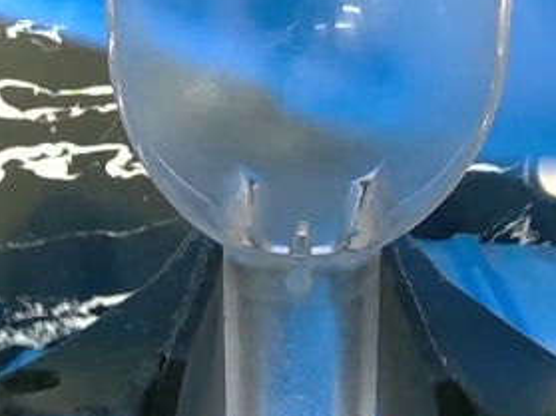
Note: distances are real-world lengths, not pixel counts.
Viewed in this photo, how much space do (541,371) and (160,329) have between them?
0.04m

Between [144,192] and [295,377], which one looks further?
[144,192]

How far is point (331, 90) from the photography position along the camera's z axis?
0.356 ft

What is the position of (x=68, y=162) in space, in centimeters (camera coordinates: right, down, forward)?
(-9.0, -2.0, 34.1)

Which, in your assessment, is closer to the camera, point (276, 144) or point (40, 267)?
point (276, 144)

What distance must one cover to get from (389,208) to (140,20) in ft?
0.15

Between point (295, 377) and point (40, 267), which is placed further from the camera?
point (40, 267)

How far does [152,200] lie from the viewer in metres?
0.38

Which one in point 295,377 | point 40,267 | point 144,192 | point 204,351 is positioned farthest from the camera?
point 40,267

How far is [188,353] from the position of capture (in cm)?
8.4

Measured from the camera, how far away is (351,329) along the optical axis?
0.375 ft

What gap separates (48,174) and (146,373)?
282mm

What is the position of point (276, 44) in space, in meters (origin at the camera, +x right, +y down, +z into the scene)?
(0.000, -0.023, 0.108)

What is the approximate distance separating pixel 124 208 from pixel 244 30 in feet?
0.91

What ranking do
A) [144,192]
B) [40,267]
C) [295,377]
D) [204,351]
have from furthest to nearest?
[40,267] > [144,192] > [295,377] > [204,351]

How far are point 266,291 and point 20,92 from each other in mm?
222

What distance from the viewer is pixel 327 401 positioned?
115mm

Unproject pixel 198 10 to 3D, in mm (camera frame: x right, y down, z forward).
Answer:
(-11, -28, 108)

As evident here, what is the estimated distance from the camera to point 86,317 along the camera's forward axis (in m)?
0.44

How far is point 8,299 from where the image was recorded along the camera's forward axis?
0.41m

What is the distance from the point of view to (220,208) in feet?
0.36

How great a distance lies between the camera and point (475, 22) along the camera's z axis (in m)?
0.11
